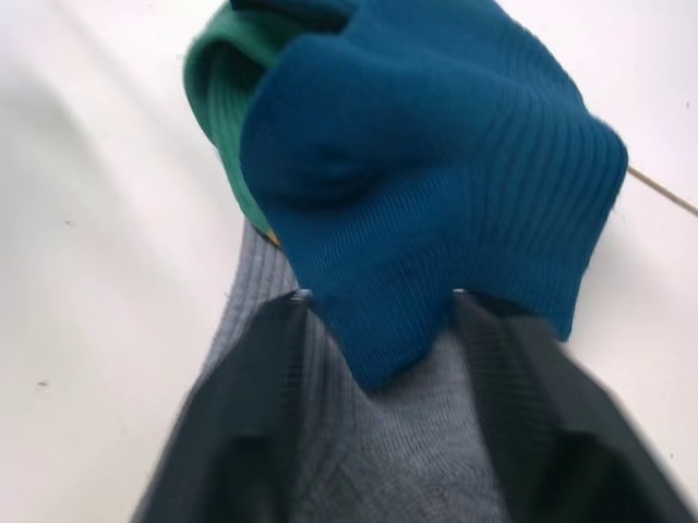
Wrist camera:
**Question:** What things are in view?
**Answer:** Blue, green and grey ribbed fabric items, dark gripper fingers, white surface

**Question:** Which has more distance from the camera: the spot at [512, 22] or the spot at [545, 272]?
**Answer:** The spot at [512, 22]

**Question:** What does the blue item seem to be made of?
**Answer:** It seems to be made of soft, ribbed knit fabric.

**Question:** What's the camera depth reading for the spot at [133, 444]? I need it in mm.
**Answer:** 99 millimeters

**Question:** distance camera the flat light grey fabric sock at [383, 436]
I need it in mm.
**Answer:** 89 millimeters

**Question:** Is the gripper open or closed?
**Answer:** The gripper is open, with a gap between its two fingers.

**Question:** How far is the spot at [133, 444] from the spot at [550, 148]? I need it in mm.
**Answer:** 122 millimeters

